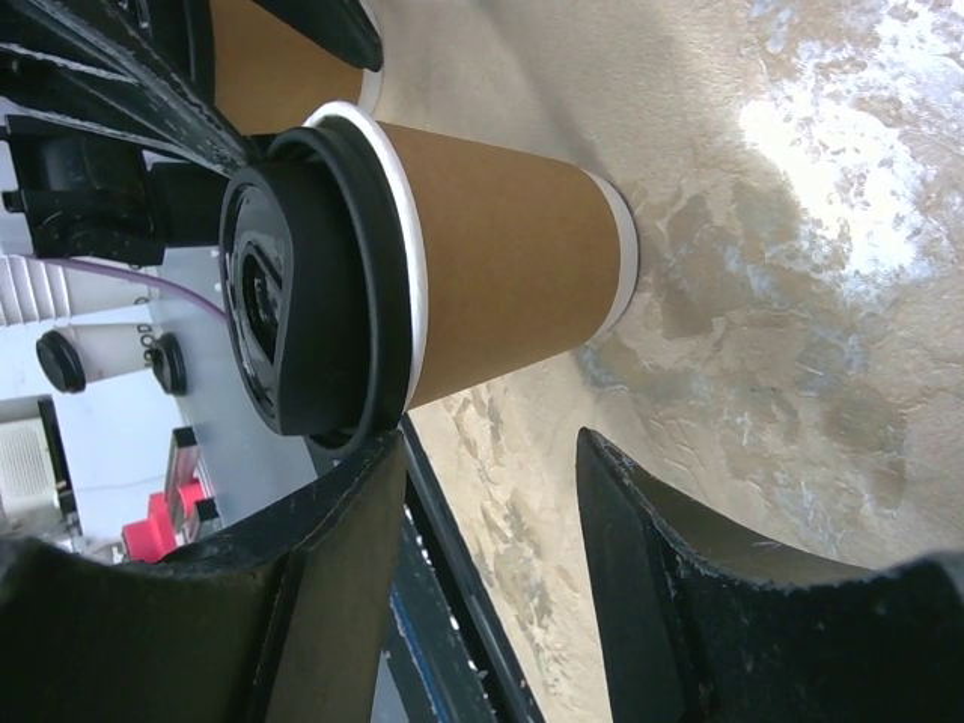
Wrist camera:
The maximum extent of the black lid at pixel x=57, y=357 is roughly 3.4 in.
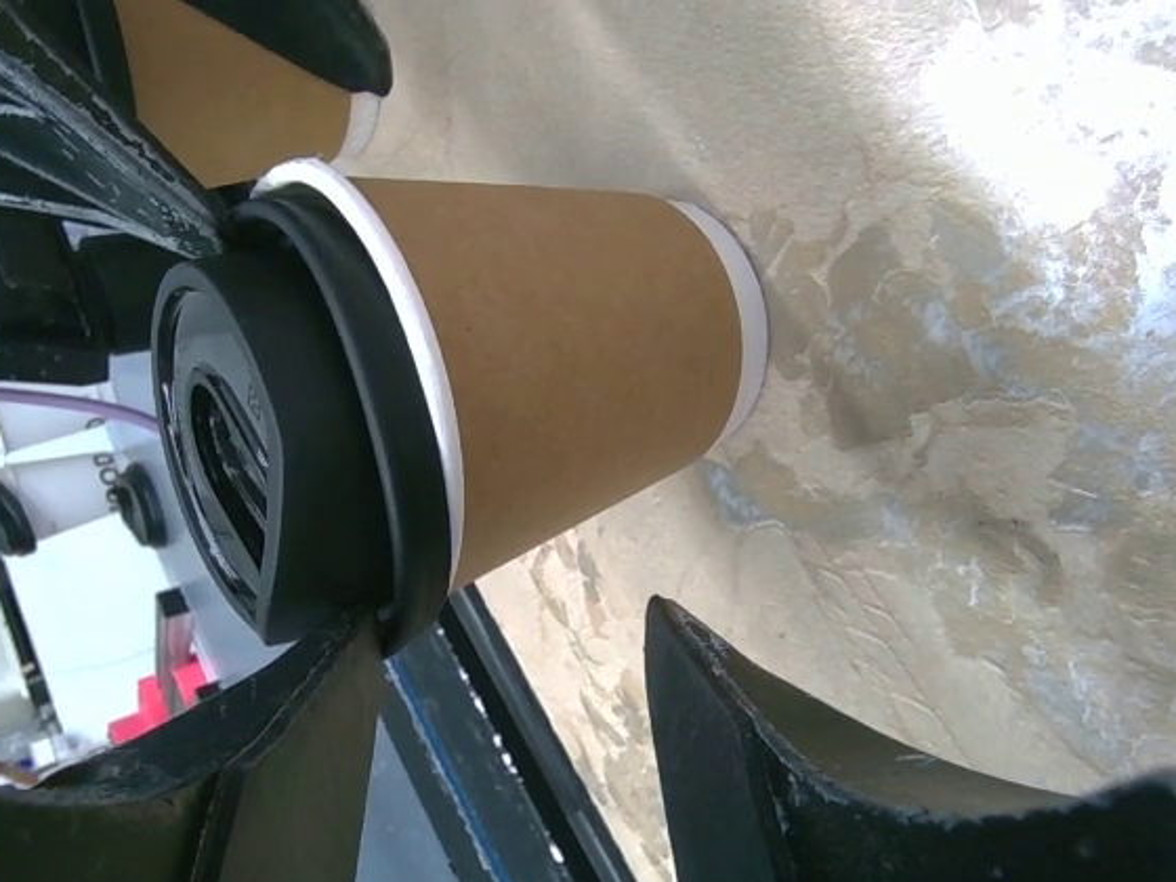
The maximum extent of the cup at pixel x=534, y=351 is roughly 4.7 in.
